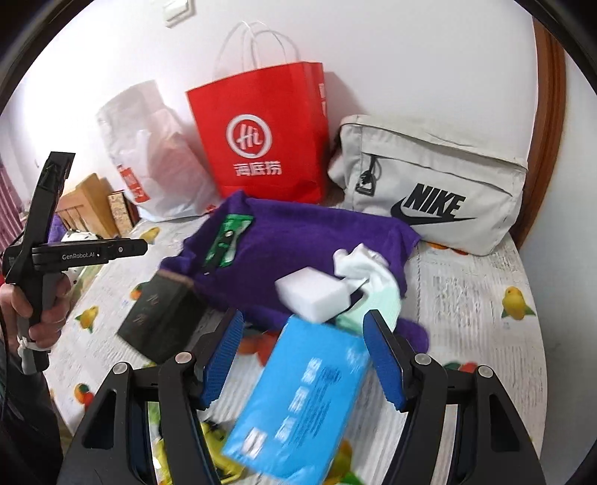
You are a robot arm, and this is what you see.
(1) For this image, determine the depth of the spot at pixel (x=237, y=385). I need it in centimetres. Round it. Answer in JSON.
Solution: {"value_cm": 23}
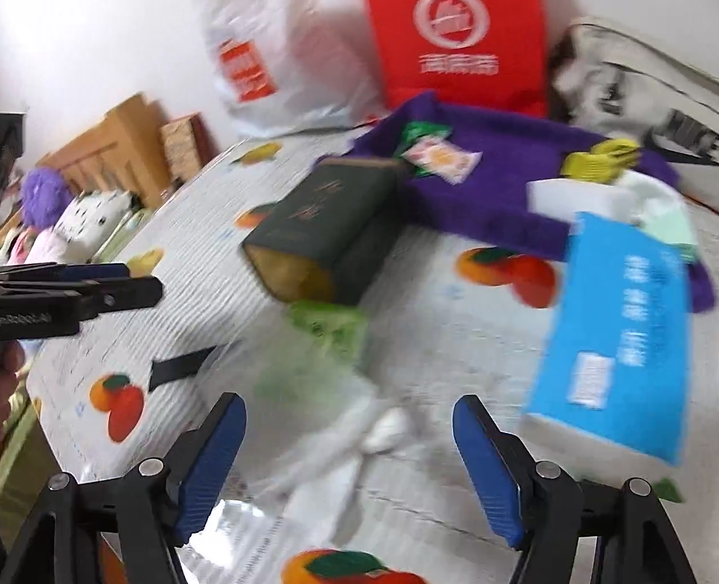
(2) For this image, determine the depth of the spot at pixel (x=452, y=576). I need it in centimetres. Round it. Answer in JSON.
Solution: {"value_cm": 13}
